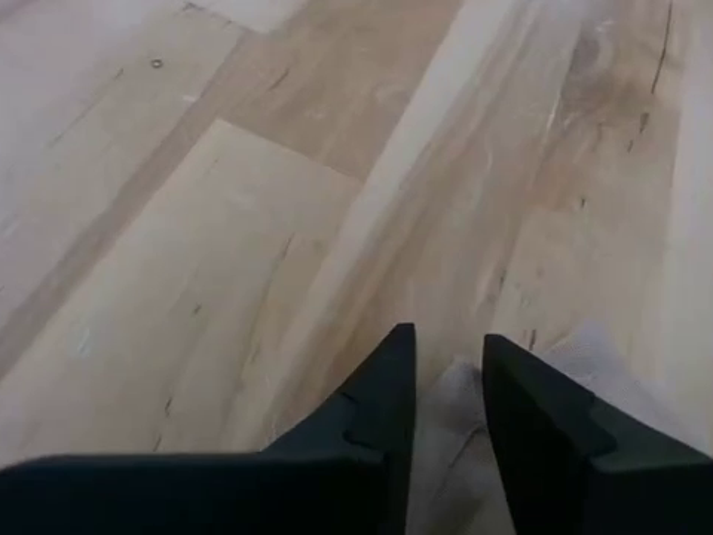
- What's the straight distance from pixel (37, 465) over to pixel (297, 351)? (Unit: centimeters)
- They're about 7.2 cm apart.
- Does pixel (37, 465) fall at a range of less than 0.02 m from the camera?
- No.
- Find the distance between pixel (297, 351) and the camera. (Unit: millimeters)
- The depth is 107 mm.
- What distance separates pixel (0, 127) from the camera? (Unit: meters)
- It's roughly 0.122 m from the lens.
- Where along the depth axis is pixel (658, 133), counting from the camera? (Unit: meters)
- Approximately 0.153 m.
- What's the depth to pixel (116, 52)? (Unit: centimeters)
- Somewhere near 13.6 cm.
